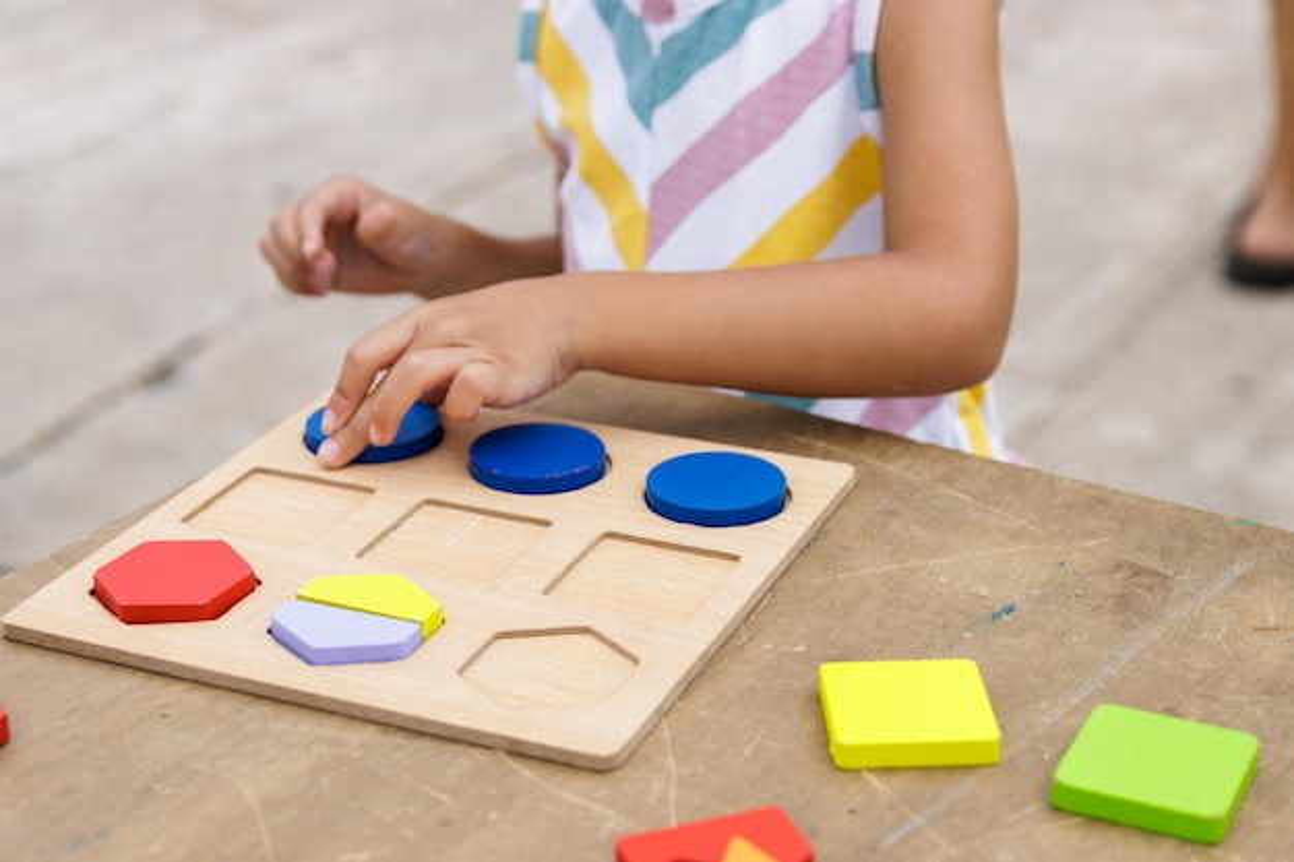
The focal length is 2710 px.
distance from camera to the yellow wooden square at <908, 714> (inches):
36
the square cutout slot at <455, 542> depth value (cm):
103
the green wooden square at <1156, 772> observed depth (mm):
889
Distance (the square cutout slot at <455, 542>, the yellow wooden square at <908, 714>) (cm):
20
